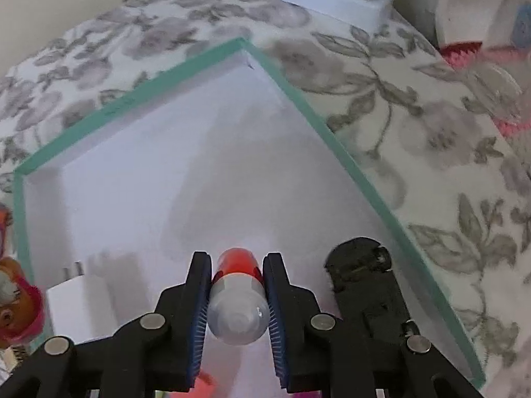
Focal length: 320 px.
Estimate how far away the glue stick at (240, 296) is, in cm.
9.5
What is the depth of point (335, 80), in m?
0.237
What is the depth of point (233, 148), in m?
0.224
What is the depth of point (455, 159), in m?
0.185
